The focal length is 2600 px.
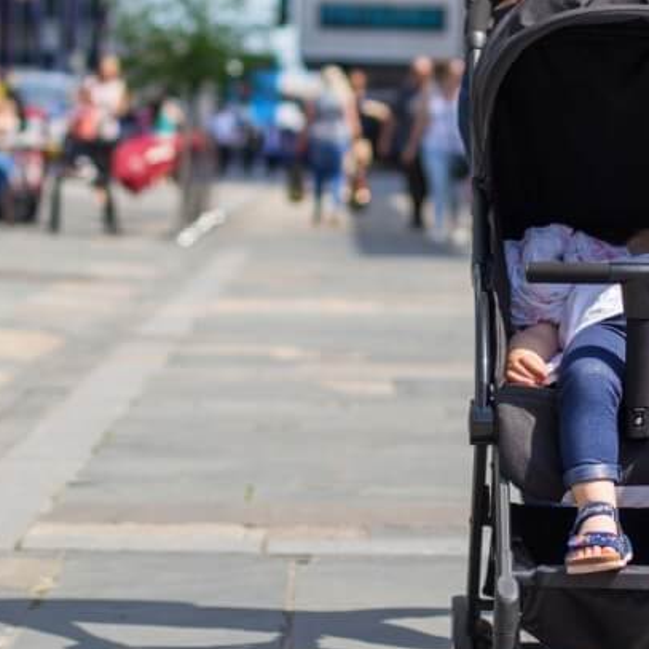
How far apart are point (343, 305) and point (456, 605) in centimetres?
1125

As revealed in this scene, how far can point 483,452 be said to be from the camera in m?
5.01

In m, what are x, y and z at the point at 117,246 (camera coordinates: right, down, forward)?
(-1.91, -0.72, 23.99)

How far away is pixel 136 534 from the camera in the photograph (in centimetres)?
735

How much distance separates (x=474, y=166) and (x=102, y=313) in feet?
34.8

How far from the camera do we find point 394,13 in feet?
242

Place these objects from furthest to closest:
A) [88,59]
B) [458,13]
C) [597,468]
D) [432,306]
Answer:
[458,13] > [88,59] > [432,306] > [597,468]

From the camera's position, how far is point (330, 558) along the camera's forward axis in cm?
698

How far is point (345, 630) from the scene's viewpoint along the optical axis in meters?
5.99

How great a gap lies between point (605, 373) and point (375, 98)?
7197 centimetres

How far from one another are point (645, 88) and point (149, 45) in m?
36.7

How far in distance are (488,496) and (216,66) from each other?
31.9 metres

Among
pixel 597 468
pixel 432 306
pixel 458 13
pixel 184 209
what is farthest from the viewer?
pixel 458 13

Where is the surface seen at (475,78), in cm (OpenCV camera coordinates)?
(30, -48, 508)

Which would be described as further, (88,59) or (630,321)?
(88,59)

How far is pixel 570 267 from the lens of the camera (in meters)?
4.83

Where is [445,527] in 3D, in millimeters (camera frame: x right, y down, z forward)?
(352, 589, 7550)

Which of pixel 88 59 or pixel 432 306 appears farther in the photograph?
pixel 88 59

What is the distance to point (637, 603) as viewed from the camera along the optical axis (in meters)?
4.76

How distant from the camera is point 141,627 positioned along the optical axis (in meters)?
6.00

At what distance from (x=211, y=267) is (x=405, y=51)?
187ft

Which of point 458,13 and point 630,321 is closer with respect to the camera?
point 630,321

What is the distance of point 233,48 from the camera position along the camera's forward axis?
45163 millimetres
